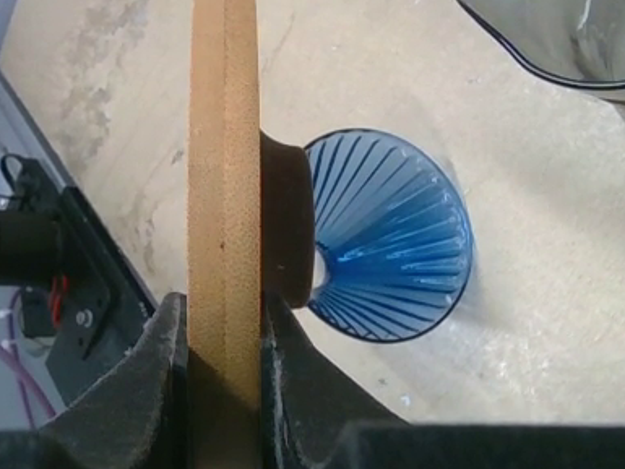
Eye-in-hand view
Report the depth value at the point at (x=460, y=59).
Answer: 13.1 in
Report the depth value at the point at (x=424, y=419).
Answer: 13.4 in
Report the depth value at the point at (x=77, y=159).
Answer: 22.5 in
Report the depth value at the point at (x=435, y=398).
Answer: 13.3 in
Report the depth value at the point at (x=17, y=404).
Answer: 24.0 in
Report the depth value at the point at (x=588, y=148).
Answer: 11.5 in
